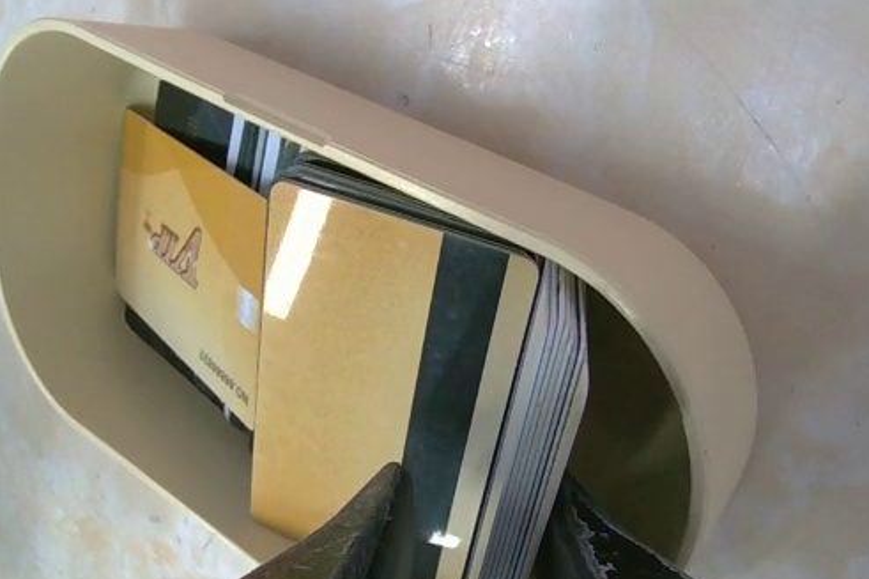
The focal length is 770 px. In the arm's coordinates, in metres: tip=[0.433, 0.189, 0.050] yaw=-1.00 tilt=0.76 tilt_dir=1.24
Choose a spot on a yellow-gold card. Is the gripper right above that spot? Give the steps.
Yellow-gold card: pixel (193, 213)
Going straight down, the gripper lands at: (484, 468)
Error right in the picture ≈ -0.085 m
Error up in the picture ≈ 0.045 m
Picture right, in the arm's axes = (cos(yaw), sin(yaw)) = (cos(-1.00), sin(-1.00)) = (0.540, -0.841)
Picture up, in the arm's axes = (-sin(yaw), cos(yaw)) = (0.841, 0.540)
Move = error right × picture right + error up × picture up = -0.085 × (0.540, -0.841) + 0.045 × (0.841, 0.540) = (-0.008, 0.096) m
Goal = tip + move = (0.433, 0.189) + (-0.008, 0.096) = (0.425, 0.285) m
Length of the move = √((-0.008)² + 0.096²) = 0.096 m
Lined up (within 0.02 m)? 0.096 ≥ 0.02, so no
